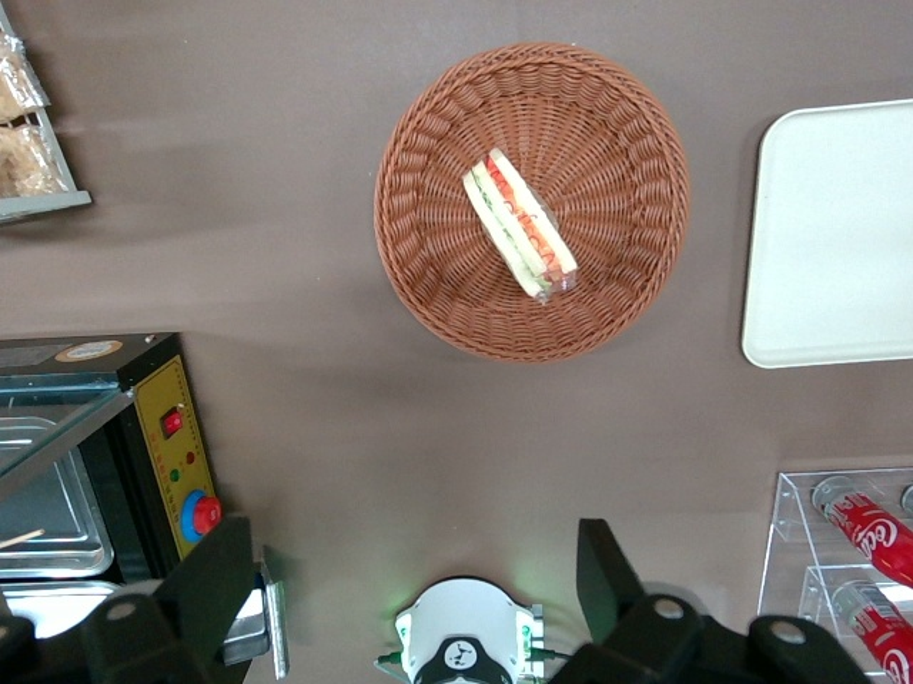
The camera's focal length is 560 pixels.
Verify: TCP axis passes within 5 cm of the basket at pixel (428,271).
no

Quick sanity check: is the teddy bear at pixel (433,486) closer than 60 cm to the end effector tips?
No teddy bear in view, so I can't say.

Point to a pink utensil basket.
I don't see the pink utensil basket anywhere in the frame.

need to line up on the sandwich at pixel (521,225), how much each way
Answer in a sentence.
Aligning the claw with the sandwich at pixel (521,225) in the gripper's frame takes 6.7 cm to the right and 10.5 cm up.

